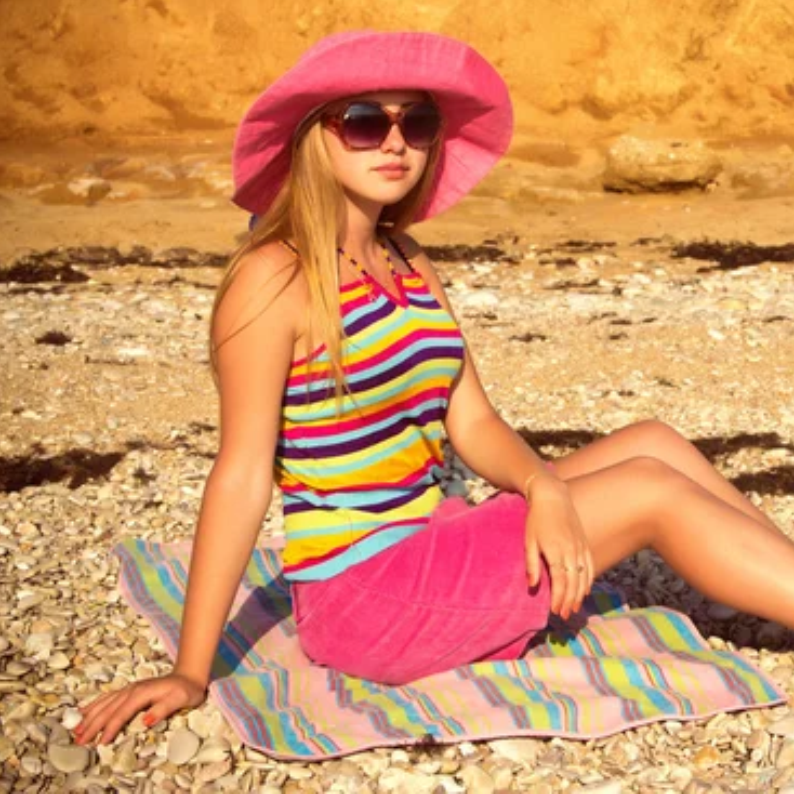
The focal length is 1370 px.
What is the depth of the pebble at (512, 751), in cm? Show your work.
Opposite edges: (488, 743), (538, 758)
Physical span: about 13.9 cm
Span in the image = sqrt((538 - 488)^2 + (758 - 743)^2) = 52 px
Depth = focal length * physical span / span in the image = 1370 * 13.9 / 52 = 366.2 cm
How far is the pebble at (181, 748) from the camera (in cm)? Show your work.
Opposite edges: (183, 726), (183, 764)
Physical span: about 10.0 cm
Span in the image = 764 - 726 = 38 px
Depth = focal length * physical span / span in the image = 1370 * 10.0 / 38 = 360.5 cm
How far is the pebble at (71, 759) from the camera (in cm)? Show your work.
Opposite edges: (47, 759), (90, 759)
Physical span: about 11.0 cm
Span in the image = 90 - 47 = 43 px
Depth = focal length * physical span / span in the image = 1370 * 11.0 / 43 = 350.5 cm
